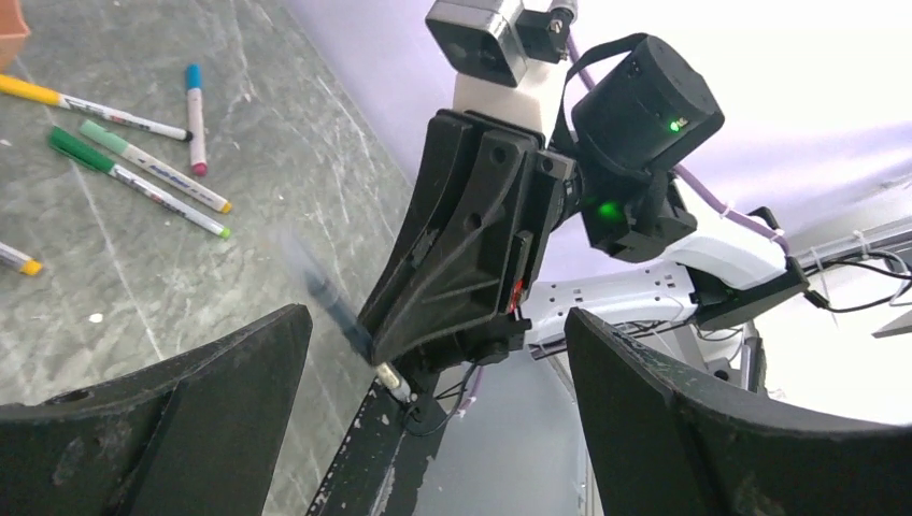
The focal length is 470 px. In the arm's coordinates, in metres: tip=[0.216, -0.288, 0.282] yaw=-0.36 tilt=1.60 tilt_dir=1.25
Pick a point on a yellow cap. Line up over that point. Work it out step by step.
Yellow cap: pixel (29, 269)
Where the gripper would land: (77, 474)
Error right in the picture ≈ -0.082 m
Error up in the picture ≈ 0.099 m
Picture right, in the arm's axes = (cos(yaw), sin(yaw)) = (cos(-0.36), sin(-0.36)) = (0.936, -0.352)
Picture up, in the arm's axes = (-sin(yaw), cos(yaw)) = (0.352, 0.936)
Move = error right × picture right + error up × picture up = -0.082 × (0.936, -0.352) + 0.099 × (0.352, 0.936) = (-0.042, 0.122) m
New position = tip + move = (0.216, -0.288) + (-0.042, 0.122) = (0.174, -0.166) m
Distance to move = √((-0.042)² + 0.122²) = 0.129 m
Already lined up (within 0.02 m)? 0.129 ≥ 0.02, so no
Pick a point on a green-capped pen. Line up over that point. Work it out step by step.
Green-capped pen: pixel (65, 142)
Where the gripper would land: (77, 474)
Error right in the picture ≈ -0.114 m
Error up in the picture ≈ 0.195 m
Picture right, in the arm's axes = (cos(yaw), sin(yaw)) = (cos(-0.36), sin(-0.36)) = (0.936, -0.352)
Picture up, in the arm's axes = (-sin(yaw), cos(yaw)) = (0.352, 0.936)
Move = error right × picture right + error up × picture up = -0.114 × (0.936, -0.352) + 0.195 × (0.352, 0.936) = (-0.038, 0.223) m
New position = tip + move = (0.216, -0.288) + (-0.038, 0.223) = (0.178, -0.065) m
Distance to move = √((-0.038)² + 0.223²) = 0.226 m
Already lined up (within 0.02 m)? 0.226 ≥ 0.02, so no
